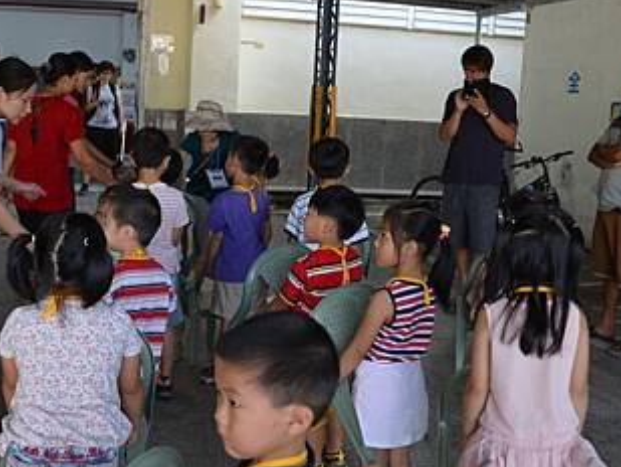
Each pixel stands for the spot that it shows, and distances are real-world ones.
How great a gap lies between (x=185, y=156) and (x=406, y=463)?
4032mm

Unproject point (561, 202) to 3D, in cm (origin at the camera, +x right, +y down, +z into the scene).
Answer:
(253, -31, 1003)

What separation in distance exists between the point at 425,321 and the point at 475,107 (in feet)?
9.88

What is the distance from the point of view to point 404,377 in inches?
121

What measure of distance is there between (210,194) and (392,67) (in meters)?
8.66

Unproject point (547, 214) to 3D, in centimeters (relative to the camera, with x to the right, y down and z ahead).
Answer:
(66, -5, 276)

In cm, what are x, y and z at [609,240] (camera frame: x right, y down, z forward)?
(184, 5, 615)

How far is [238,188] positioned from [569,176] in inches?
245

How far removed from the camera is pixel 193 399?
15.4ft

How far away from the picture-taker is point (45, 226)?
250 centimetres

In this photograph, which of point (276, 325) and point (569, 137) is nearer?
point (276, 325)

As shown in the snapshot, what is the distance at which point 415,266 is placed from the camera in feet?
9.86

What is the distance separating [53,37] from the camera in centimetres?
1555

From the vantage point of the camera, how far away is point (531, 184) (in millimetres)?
9951

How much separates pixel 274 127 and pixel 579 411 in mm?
10963

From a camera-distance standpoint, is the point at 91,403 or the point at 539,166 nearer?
the point at 91,403

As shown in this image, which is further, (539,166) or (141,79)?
(141,79)

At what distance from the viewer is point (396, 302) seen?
2951 millimetres

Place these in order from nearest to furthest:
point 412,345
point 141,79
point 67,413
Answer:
point 67,413
point 412,345
point 141,79

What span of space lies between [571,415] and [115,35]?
46.6ft

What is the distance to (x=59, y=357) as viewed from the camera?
2389 millimetres

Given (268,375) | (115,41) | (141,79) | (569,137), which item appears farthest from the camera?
(115,41)

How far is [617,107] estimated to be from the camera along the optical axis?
30.3 feet
